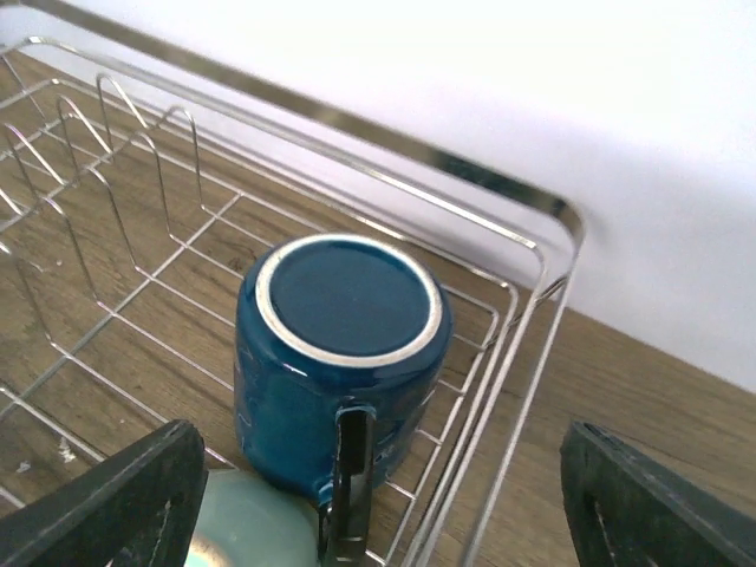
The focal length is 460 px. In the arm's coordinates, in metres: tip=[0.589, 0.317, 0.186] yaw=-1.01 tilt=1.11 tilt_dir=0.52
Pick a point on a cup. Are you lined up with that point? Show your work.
Cup: at (345, 324)
Where the gripper would land if lowered straight down: (355, 563)
Gap right in the image ≈ -0.010 m
Gap up in the image ≈ 0.061 m
Image right, in the arm's axes = (cos(yaw), sin(yaw)) = (cos(-1.01), sin(-1.01)) = (0.532, -0.847)
Image up, in the arm's axes = (-sin(yaw), cos(yaw)) = (0.847, 0.532)
Move = gap right × image right + gap up × image up = -0.010 × (0.532, -0.847) + 0.061 × (0.847, 0.532) = (0.046, 0.041) m
New position = tip + move = (0.589, 0.317) + (0.046, 0.041) = (0.635, 0.358) m
Distance to move = √(0.046² + 0.041²) = 0.062 m
Lined up (within 0.02 m)? 0.062 ≥ 0.02, so no
